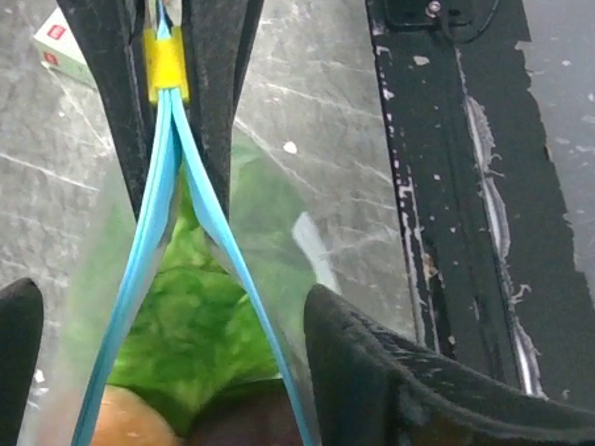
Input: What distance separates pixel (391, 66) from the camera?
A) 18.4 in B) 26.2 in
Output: A) 18.4 in
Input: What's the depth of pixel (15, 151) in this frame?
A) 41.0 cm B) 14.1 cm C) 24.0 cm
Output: A) 41.0 cm
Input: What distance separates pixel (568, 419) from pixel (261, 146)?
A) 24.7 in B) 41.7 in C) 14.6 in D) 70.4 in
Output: C) 14.6 in
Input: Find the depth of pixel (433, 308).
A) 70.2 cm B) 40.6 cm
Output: B) 40.6 cm
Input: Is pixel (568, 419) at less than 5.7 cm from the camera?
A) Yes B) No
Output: B) No
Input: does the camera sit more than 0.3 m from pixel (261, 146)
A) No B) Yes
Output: B) Yes
